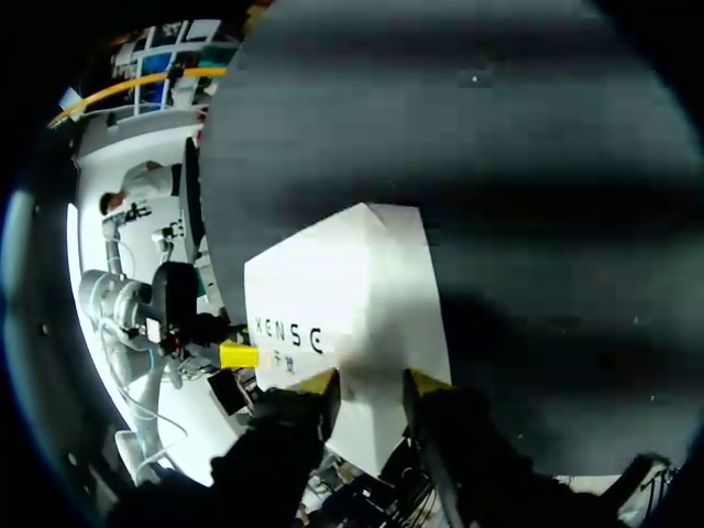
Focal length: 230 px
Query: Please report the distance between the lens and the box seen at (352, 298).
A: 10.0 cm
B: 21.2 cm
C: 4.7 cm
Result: A: 10.0 cm
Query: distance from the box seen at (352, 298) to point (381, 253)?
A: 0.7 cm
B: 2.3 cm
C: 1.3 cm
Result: B: 2.3 cm
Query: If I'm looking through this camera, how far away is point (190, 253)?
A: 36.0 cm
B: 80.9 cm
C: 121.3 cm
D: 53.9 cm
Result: C: 121.3 cm
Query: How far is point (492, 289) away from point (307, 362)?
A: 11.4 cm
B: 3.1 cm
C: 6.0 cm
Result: A: 11.4 cm
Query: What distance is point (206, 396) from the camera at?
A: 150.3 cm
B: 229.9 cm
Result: B: 229.9 cm
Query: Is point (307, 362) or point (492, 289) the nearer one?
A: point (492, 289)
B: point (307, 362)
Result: A: point (492, 289)
